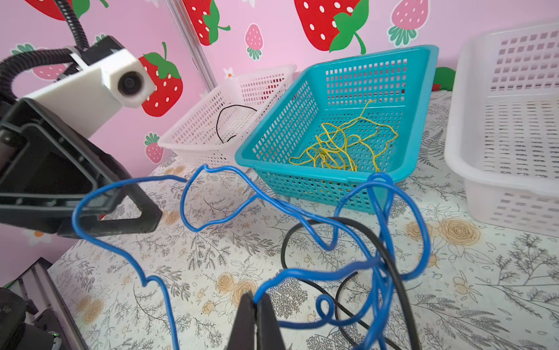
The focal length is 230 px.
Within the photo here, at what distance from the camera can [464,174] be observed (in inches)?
9.48

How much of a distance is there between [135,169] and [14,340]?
482mm

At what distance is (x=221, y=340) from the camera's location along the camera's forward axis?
0.945 feet

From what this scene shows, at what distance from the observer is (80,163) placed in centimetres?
11.9

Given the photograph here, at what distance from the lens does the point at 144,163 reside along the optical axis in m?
0.718

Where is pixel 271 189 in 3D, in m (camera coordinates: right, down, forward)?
(-0.019, 0.027, 0.464)

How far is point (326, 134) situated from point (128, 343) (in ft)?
1.653

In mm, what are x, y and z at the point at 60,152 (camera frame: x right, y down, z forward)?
(-141, -13, 134)

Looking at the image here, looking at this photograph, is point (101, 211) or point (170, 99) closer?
point (101, 211)

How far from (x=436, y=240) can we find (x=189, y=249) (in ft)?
1.259

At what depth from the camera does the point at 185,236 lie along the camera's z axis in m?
0.439

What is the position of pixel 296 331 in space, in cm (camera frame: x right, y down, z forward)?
(1.9, 17.3, 27.5)

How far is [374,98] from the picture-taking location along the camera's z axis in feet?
1.772

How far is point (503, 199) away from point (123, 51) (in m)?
0.366

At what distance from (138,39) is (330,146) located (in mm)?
646

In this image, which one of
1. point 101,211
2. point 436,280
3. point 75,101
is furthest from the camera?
point 436,280

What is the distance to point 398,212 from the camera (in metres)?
0.349

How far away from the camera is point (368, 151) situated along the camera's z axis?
17.81 inches

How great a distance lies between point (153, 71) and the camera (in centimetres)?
70.6

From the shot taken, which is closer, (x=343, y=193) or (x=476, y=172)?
(x=476, y=172)

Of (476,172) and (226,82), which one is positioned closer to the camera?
(476,172)

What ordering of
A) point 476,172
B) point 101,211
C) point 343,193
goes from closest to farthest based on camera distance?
point 101,211, point 476,172, point 343,193

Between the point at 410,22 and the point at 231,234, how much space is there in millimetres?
546
